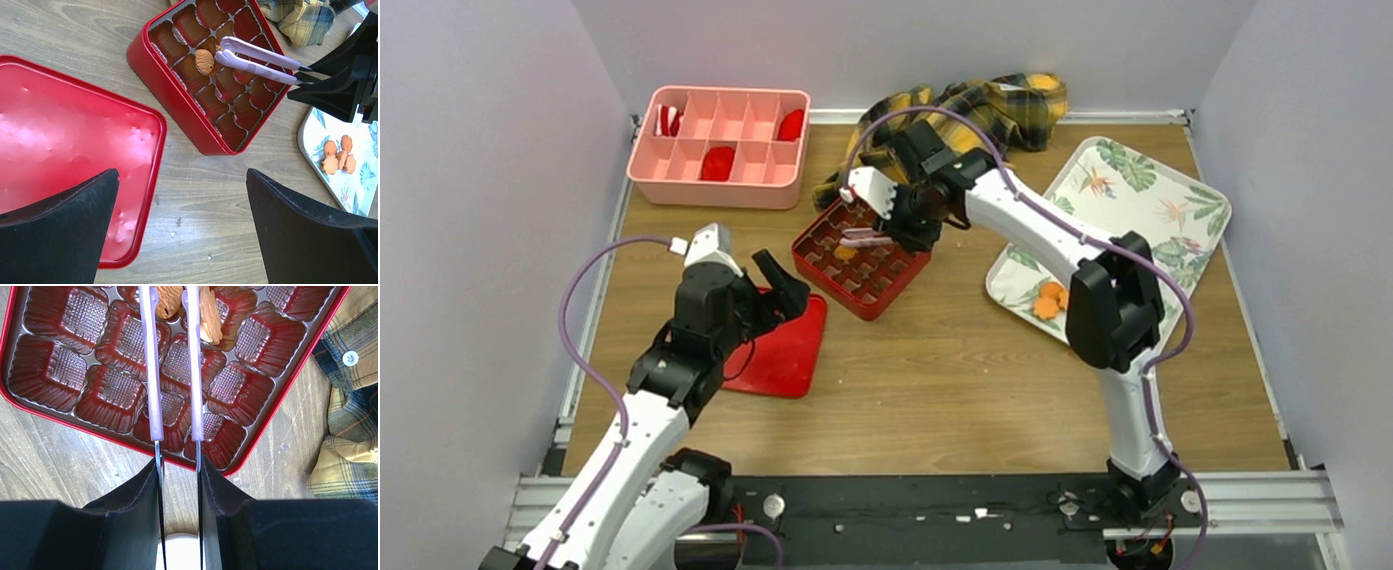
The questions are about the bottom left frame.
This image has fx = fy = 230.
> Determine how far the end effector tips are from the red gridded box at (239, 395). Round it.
about 10 cm
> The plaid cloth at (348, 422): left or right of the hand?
right
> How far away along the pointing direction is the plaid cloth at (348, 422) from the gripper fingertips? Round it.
about 7 cm
